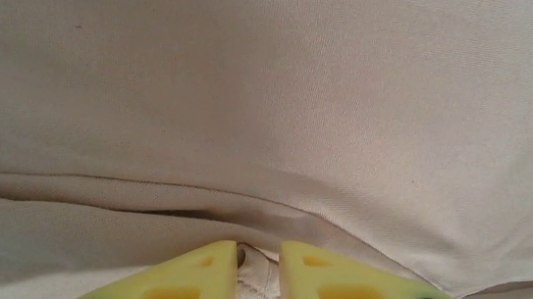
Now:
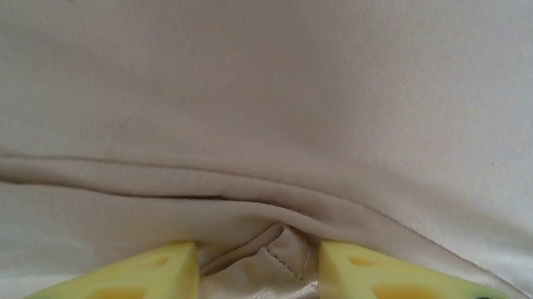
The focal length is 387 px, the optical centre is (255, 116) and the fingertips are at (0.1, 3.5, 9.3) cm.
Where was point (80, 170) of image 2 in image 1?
[81, 186]
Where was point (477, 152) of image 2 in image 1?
[402, 172]
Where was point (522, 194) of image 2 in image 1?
[432, 205]
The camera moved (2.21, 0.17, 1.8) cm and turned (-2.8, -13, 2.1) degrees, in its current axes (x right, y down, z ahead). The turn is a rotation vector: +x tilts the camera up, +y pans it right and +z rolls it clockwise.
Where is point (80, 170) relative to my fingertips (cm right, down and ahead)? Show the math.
Match in image 1: (81, 186)
Lens distortion: small
Corrected for the turn = (81, 186) rotated by (2.8, 13, -2.1) degrees = (181, 167)
Parallax in x = 181 − 80 = 101 px
Pixels from centre = 181 − 255 = -74 px
Depth = (focal length × move right − pixels from centre × move ahead) / parallax = (387 × 2.21 − (-74) × 1.8) / 101 = (855.27 − (-133.2)) / 101 = 988.47 / 101 = 9.8 cm
Right of the camera = (x − centre x) × depth / focal length = (80 − 255) × 9.8 / 387 = -4.4 cm
Down from the camera = (y − centre y) × depth / focal length = (170 − 116) × 9.8 / 387 = 1.4 cm
Offset = (right, down, depth) − fingertips = (-4.4, 1.4, 9.8) − (0.1, 3.5, 9.3) = (-4.5, -2.1, 0.5) cm
Between the fingers? maybe
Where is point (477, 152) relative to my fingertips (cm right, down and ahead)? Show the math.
Match in image 1: (402, 172)
Lens distortion: small
Corrected for the turn = (402, 172) rotated by (2.8, 13, -2.1) degrees = (515, 151)
Parallax in x = 515 − 477 = 38 px
Pixels from centre = 515 − 255 = 260 px
Depth = (focal length × move right − pixels from centre × move ahead) / parallax = (387 × 2.21 − 260 × 1.8) / 38 = (855.27 − 468) / 38 = 387.27 / 38 = 10.2 cm
Right of the camera = (x − centre x) × depth / focal length = (477 − 255) × 10.2 / 387 = 5.9 cm
Down from the camera = (y − centre y) × depth / focal length = (152 − 116) × 10.2 / 387 = 0.9 cm
Offset = (right, down, depth) − fingertips = (5.9, 0.9, 10.2) − (0.1, 3.5, 9.3) = (5.8, -2.6, 0.9) cm
Between the fingers? no
